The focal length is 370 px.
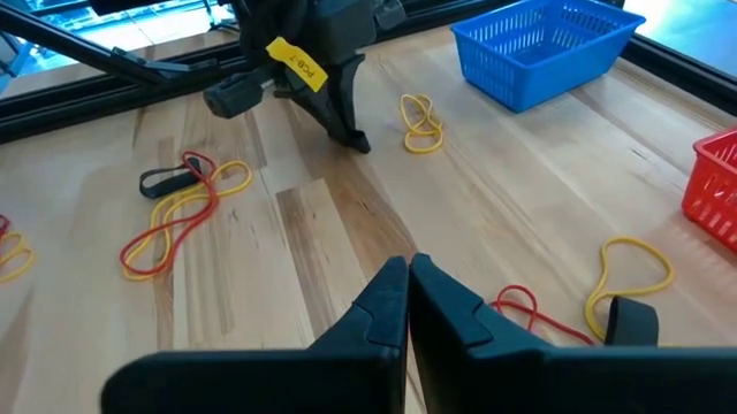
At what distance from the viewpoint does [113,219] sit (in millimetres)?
323

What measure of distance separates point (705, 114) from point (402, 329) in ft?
1.37

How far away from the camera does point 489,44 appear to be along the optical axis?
41.6 cm

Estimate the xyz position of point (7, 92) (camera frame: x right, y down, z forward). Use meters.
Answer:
(-0.482, -0.150, 0.486)

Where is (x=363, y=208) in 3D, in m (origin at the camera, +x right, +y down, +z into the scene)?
(-0.010, 0.001, 0.303)

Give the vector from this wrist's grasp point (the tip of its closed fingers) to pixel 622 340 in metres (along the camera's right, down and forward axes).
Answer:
(0.123, 0.054, 0.092)

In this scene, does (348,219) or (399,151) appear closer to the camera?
(348,219)

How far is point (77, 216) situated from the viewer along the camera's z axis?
1.079ft

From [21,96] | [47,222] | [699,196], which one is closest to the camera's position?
[699,196]

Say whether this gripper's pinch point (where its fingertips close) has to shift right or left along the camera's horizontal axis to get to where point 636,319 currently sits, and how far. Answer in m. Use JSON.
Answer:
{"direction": "right", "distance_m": 0.134}

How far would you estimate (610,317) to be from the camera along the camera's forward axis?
8.50 inches

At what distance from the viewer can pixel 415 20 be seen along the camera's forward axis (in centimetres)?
50.3

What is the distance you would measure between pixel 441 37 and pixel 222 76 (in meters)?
0.29

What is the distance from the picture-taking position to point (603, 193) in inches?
11.42

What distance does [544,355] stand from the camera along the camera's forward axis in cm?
3.7

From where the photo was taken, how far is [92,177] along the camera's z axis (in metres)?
0.36

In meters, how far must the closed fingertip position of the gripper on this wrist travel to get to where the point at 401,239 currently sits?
0.17

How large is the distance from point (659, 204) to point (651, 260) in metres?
0.06

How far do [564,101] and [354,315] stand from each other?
38.2 centimetres

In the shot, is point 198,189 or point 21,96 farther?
point 21,96

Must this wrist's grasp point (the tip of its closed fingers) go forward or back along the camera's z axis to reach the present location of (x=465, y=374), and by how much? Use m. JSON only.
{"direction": "back", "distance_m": 0.052}

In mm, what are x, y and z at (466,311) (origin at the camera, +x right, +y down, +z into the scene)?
(17, 19, 70)

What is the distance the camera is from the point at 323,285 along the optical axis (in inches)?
10.22

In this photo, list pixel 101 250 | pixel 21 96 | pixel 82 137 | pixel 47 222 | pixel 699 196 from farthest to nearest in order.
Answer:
pixel 21 96, pixel 82 137, pixel 47 222, pixel 101 250, pixel 699 196

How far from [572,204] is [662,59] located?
221mm

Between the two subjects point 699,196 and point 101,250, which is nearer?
point 699,196

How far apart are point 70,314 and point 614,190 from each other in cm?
41.4
